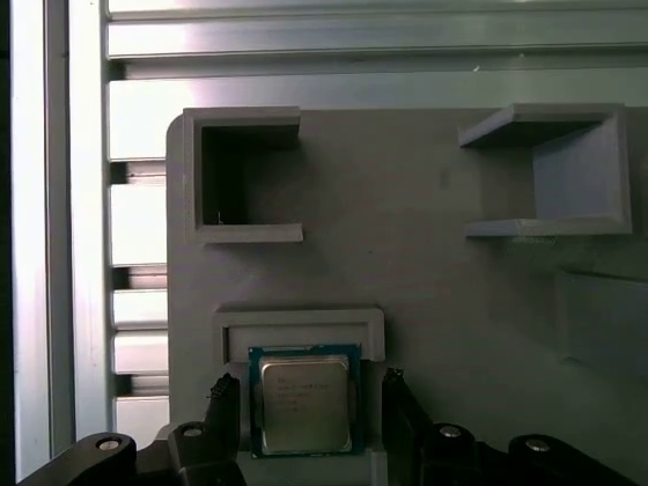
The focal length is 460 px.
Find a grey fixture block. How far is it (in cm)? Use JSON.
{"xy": [576, 141], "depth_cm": 14.3}
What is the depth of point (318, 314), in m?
0.15
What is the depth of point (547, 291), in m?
0.17
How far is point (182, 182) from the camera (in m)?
0.17
